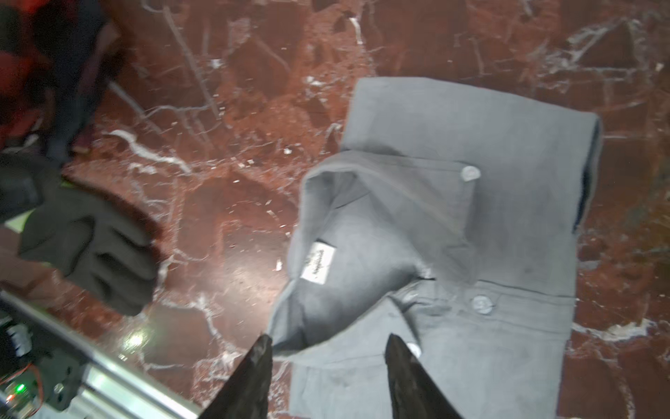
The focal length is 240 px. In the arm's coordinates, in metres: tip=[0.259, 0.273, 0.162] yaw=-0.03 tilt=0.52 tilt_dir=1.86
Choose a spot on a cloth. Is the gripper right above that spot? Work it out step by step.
Cloth: at (447, 203)
Where the gripper would land: (346, 276)
Gap right in the picture ≈ 0.075 m
Gap up in the picture ≈ 0.057 m
Picture right, in the arm's axes = (cos(yaw), sin(yaw)) = (cos(-0.03), sin(-0.03)) = (1.000, -0.030)
Picture up, in the arm's axes = (-sin(yaw), cos(yaw)) = (0.030, 1.000)
Move = gap right × picture right + gap up × picture up = 0.075 × (1.000, -0.030) + 0.057 × (0.030, 1.000) = (0.077, 0.055) m
New position = tip + move = (0.259, 0.273) + (0.077, 0.055) = (0.336, 0.328) m
Distance to move = √(0.077² + 0.055²) = 0.095 m
Lined up (within 0.02 m)? 0.095 ≥ 0.02, so no
